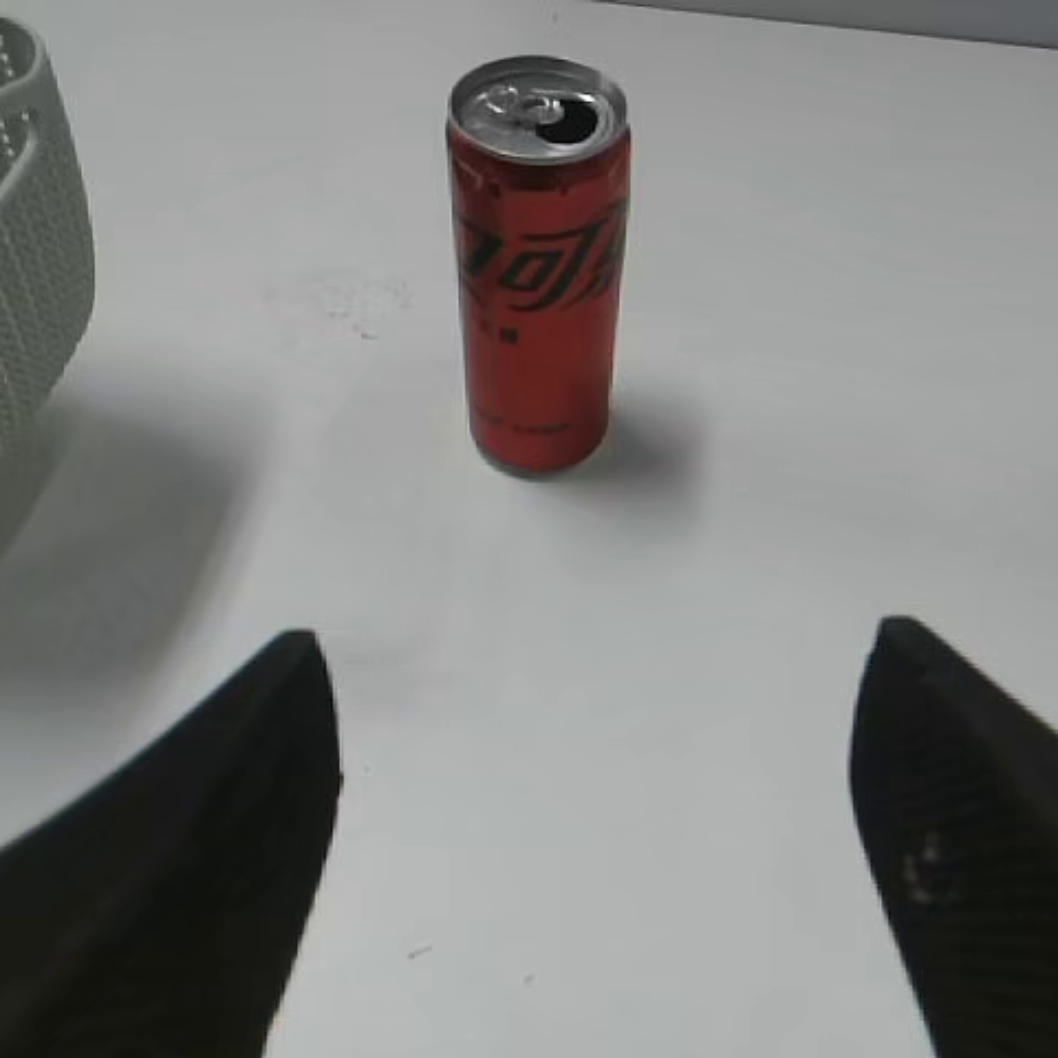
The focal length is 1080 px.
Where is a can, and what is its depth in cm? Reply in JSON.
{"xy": [538, 265], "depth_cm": 32.6}
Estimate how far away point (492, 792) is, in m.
0.327
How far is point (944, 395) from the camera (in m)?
0.447
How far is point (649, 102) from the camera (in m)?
0.573
